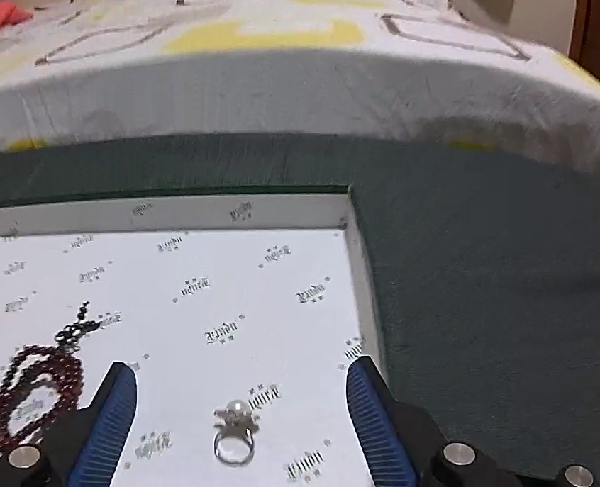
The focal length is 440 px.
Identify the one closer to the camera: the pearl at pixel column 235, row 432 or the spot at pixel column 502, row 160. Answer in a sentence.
Between the pearl at pixel column 235, row 432 and the spot at pixel column 502, row 160, the one that comes first in depth is the pearl at pixel column 235, row 432.
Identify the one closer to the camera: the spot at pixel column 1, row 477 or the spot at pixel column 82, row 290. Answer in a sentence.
Between the spot at pixel column 1, row 477 and the spot at pixel column 82, row 290, the one that comes first in depth is the spot at pixel column 1, row 477.
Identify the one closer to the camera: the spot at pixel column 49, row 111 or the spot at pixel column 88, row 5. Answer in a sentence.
Between the spot at pixel column 49, row 111 and the spot at pixel column 88, row 5, the one that comes first in depth is the spot at pixel column 49, row 111.
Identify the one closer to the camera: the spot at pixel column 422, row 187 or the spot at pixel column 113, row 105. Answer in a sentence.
Between the spot at pixel column 422, row 187 and the spot at pixel column 113, row 105, the one that comes first in depth is the spot at pixel column 422, row 187.
